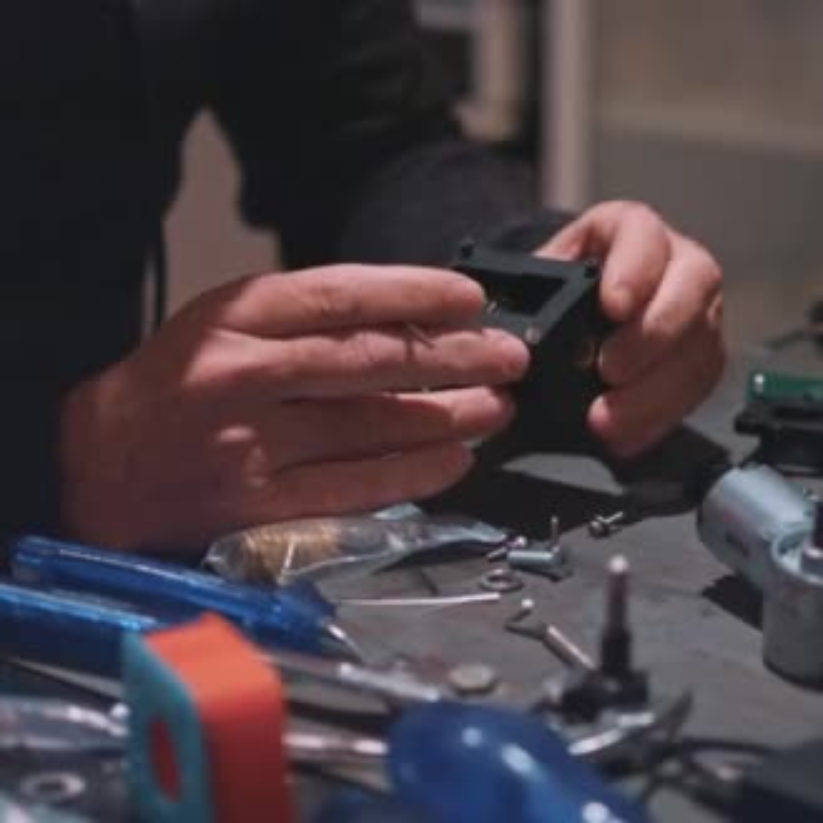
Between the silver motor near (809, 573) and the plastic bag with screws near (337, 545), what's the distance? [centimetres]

15.8 centimetres.

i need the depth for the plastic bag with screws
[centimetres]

86.5 centimetres.

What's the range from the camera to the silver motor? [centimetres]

77.8 centimetres.

